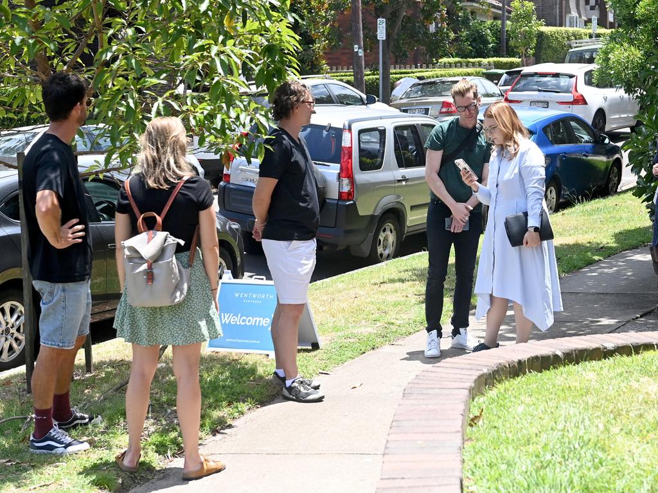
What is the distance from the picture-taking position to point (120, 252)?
443cm

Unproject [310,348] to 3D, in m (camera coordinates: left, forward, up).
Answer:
(0.14, 6.79, -0.78)

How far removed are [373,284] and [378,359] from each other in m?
2.66

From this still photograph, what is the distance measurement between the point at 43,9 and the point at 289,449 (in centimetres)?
297

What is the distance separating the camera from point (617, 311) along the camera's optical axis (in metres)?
7.56

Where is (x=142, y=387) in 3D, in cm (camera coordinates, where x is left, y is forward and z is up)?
(94, 450, -71)

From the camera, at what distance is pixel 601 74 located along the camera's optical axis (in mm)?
8969

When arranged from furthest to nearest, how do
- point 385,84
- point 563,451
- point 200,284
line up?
point 385,84 → point 200,284 → point 563,451

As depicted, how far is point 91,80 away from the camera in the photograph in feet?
21.2

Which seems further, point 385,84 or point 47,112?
point 385,84

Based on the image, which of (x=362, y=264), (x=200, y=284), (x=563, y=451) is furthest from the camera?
(x=362, y=264)

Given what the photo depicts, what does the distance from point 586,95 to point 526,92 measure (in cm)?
145

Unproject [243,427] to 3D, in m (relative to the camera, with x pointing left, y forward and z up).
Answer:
(0.51, 5.29, -1.08)

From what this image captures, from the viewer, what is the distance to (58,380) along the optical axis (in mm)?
5156

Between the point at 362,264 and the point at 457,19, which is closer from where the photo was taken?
the point at 362,264

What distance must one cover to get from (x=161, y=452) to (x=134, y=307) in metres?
0.94

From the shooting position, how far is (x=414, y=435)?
140 inches

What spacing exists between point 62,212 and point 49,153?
332mm

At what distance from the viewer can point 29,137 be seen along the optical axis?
873cm

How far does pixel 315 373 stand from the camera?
6188mm

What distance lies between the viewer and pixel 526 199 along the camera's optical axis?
601cm

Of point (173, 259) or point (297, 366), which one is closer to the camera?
point (173, 259)

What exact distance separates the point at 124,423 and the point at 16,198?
2.79 m
